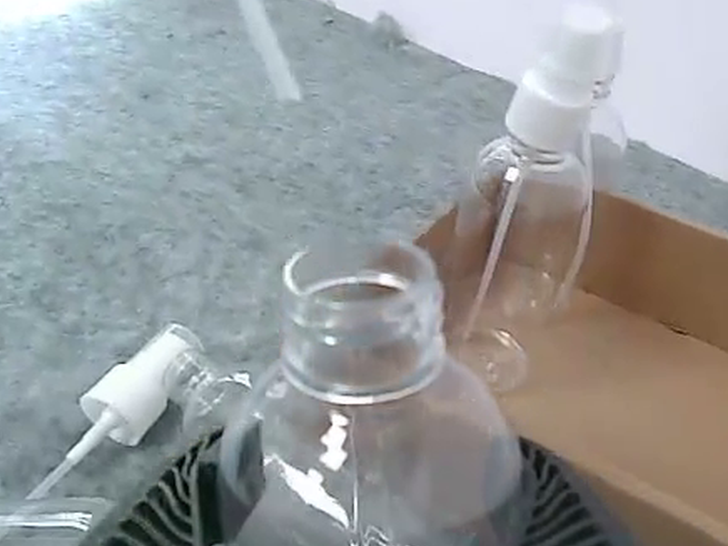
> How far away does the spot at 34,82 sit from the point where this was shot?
Estimated at 437 mm.
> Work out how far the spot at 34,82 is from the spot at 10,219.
About 135 mm.
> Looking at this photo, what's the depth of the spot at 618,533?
That's 93 mm.
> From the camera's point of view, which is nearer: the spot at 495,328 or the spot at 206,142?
Pretty sure it's the spot at 495,328.
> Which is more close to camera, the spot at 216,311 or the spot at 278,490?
Closer: the spot at 278,490
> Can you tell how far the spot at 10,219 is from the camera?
Approximately 337 mm.
